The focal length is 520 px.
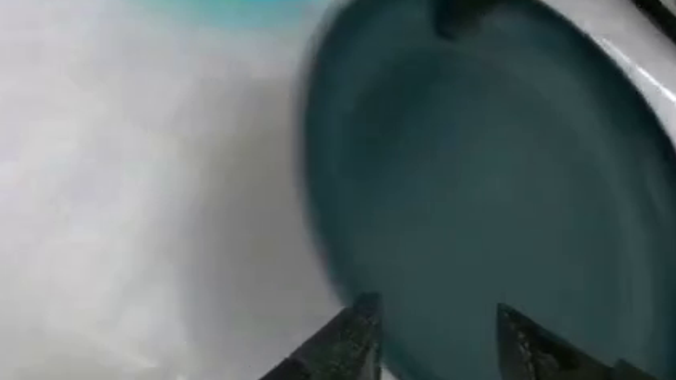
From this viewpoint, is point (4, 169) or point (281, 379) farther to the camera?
point (4, 169)

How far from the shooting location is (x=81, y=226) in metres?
0.207

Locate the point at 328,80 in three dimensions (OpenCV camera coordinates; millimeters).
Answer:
(-3, -39, 193)

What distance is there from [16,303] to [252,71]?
143 millimetres

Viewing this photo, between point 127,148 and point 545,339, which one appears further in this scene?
point 127,148

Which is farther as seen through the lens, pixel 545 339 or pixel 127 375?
pixel 127 375

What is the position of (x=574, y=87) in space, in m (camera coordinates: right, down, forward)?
(0.115, -0.050, 0.248)

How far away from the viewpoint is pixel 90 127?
0.222m

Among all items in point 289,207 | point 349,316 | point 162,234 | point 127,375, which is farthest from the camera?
point 289,207

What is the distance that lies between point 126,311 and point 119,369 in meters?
0.021

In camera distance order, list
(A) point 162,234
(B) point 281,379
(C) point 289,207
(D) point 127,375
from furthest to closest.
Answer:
(C) point 289,207
(A) point 162,234
(D) point 127,375
(B) point 281,379

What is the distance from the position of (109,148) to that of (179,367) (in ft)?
0.307

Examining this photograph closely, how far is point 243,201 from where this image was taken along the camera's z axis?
23.7 cm

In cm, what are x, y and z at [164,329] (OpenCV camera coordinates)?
(-6.7, 5.5, 20.5)

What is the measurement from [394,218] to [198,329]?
9.1cm

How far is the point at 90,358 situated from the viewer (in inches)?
7.55

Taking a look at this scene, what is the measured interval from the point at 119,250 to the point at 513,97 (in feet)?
0.599

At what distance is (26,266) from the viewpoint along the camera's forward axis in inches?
7.66

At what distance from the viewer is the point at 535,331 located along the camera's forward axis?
8.2cm

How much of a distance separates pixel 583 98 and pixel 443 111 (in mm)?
80

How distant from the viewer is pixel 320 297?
23.6cm

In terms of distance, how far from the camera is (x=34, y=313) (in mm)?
190

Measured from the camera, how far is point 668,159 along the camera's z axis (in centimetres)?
23.7
